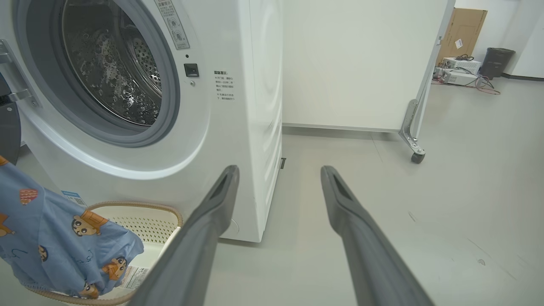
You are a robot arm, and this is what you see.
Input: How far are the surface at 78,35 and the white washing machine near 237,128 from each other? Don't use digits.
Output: Forty-three centimetres.
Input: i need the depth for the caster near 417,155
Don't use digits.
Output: Ninety-one centimetres.
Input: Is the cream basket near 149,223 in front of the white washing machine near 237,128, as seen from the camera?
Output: Nope.
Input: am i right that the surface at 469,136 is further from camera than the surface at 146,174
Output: Yep.
